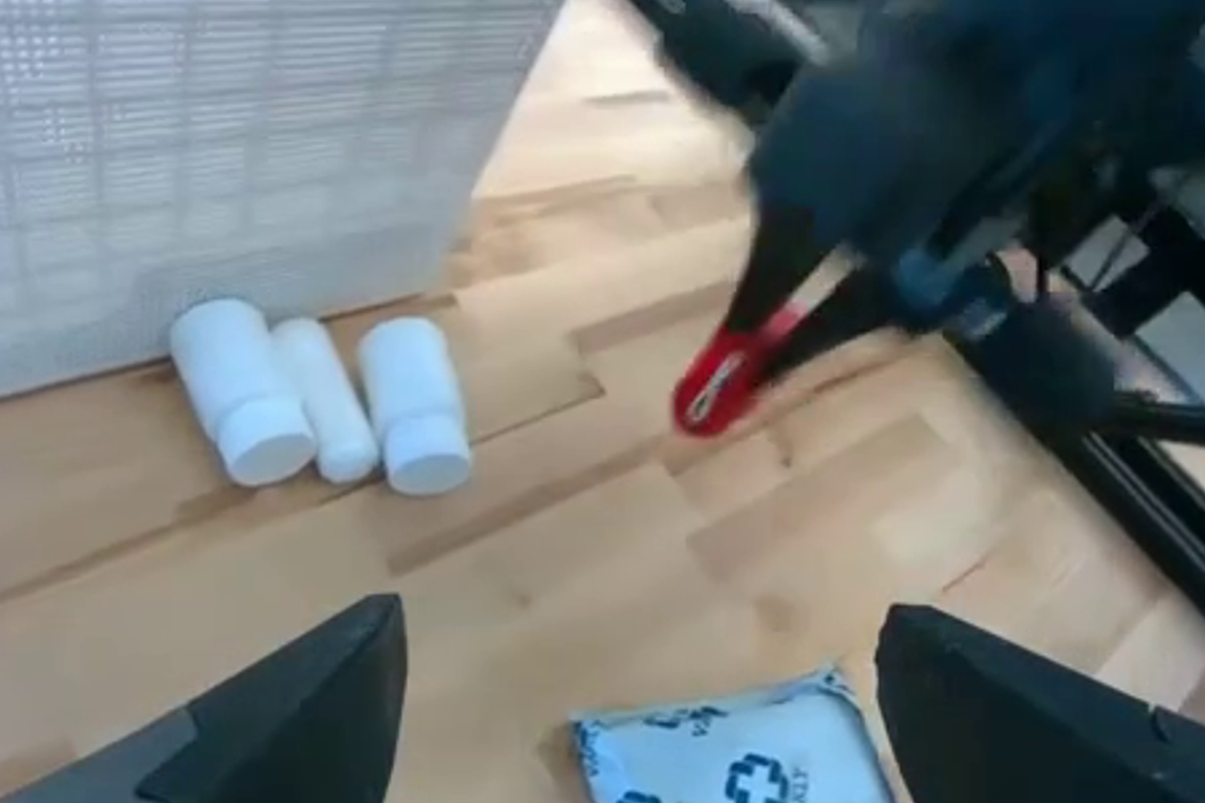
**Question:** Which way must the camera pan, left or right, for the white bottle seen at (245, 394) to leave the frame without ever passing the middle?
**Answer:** right

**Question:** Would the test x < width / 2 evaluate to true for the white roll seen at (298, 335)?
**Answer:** yes

